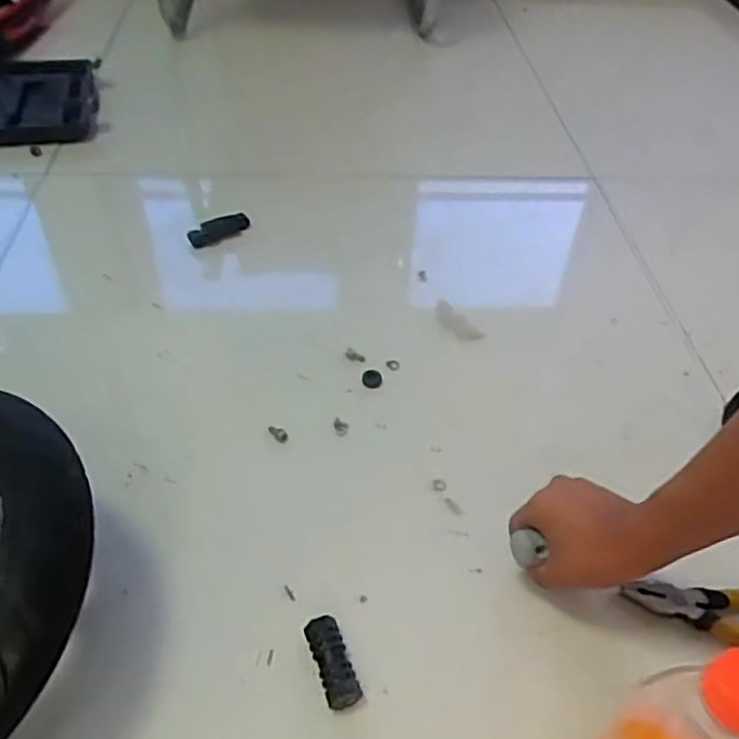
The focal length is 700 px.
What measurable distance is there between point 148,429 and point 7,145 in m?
0.591

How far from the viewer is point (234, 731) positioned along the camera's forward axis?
18.94 inches

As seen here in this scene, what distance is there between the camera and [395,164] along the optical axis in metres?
1.649

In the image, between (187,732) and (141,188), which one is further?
(141,188)

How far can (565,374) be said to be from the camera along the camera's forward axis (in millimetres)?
755

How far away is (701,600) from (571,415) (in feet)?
0.721

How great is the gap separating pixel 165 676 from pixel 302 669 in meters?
0.098

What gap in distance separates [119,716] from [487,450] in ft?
1.257

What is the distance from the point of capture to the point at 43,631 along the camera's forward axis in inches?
16.05

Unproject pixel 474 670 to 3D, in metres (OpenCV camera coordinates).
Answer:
(0.078, 0.223, 0.517)

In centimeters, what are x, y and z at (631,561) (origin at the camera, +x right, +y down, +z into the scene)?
(18.0, 13.2, 47.9)

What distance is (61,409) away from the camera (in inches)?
26.24

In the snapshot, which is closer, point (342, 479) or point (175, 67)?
point (342, 479)

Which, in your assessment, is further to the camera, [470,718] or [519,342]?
[519,342]

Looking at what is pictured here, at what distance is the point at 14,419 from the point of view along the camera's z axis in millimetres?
484

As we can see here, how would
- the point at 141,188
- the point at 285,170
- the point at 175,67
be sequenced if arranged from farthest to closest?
the point at 285,170 → the point at 175,67 → the point at 141,188

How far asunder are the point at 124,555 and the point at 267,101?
1.109 meters

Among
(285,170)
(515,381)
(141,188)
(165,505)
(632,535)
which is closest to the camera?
(632,535)

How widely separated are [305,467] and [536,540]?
22.0cm

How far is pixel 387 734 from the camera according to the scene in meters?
0.486

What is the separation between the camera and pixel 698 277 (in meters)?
0.990

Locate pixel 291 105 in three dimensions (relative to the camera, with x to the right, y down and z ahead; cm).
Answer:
(-16.3, -55.1, 145.5)

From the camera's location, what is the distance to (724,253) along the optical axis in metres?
1.001
